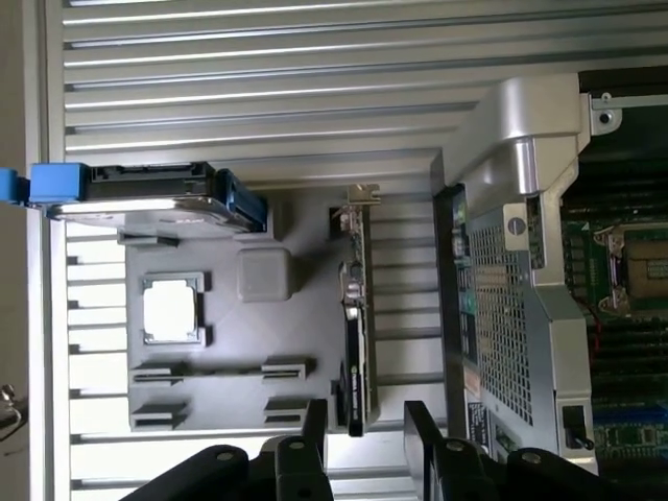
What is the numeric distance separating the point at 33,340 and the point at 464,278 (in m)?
0.383

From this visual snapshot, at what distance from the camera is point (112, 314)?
1.209ft

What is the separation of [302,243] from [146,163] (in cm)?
16.3

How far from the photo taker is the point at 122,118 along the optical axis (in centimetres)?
37.9

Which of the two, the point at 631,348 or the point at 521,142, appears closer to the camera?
the point at 521,142

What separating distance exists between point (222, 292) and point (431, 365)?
19.4 cm

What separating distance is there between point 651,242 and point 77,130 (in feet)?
1.695

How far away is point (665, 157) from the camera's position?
13.03 inches

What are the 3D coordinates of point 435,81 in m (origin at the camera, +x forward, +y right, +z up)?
(0.370, 0.093, 0.157)

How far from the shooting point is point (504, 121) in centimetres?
20.0

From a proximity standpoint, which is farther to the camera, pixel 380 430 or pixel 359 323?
pixel 380 430

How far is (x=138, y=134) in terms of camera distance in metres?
0.378

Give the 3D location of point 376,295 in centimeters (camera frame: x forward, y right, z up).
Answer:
(36.6, 3.8, -3.6)

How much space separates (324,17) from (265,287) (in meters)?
0.285

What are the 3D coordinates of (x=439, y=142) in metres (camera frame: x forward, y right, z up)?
(0.368, 0.096, 0.101)

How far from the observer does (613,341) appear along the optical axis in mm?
332

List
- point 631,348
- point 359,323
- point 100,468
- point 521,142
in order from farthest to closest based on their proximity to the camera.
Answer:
point 100,468
point 631,348
point 359,323
point 521,142

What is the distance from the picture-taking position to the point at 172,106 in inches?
14.87

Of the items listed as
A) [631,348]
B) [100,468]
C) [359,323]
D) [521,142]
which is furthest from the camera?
[100,468]

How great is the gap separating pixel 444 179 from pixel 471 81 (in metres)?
0.118

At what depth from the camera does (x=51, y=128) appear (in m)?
0.378

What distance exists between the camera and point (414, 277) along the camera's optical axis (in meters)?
0.364

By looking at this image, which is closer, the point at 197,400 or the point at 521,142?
the point at 521,142
